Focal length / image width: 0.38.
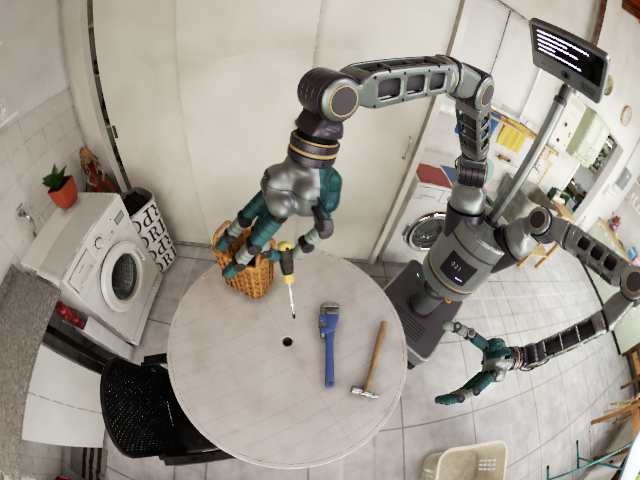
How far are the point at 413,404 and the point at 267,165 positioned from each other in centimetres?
179.3

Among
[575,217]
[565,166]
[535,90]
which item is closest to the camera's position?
[535,90]

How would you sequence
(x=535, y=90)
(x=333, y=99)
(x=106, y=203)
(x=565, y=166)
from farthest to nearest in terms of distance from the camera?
(x=565, y=166) → (x=535, y=90) → (x=106, y=203) → (x=333, y=99)

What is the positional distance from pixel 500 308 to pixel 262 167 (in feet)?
7.964

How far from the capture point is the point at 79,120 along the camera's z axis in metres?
0.930

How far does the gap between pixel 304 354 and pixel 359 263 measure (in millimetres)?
1311

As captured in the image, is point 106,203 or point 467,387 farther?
point 106,203

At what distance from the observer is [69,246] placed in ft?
2.422

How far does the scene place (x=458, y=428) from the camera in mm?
1143

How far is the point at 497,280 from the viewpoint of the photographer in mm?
2094

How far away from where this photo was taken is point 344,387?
2.388 ft

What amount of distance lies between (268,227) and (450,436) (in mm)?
1824

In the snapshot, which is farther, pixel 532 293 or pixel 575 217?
pixel 575 217

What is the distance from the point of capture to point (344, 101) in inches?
11.74

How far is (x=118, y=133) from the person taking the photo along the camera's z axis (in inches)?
43.71

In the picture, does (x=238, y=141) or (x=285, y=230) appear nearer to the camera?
(x=238, y=141)

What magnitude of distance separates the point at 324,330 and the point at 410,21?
1.389 metres

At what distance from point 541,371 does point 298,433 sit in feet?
7.974

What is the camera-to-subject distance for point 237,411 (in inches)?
24.49

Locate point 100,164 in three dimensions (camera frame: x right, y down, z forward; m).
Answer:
(-1.526, -0.525, 1.142)

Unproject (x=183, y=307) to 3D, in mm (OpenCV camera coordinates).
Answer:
(-540, 267, 833)

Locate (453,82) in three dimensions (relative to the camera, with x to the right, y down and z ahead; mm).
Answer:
(271, -320, 369)

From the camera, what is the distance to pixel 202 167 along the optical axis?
1339 millimetres
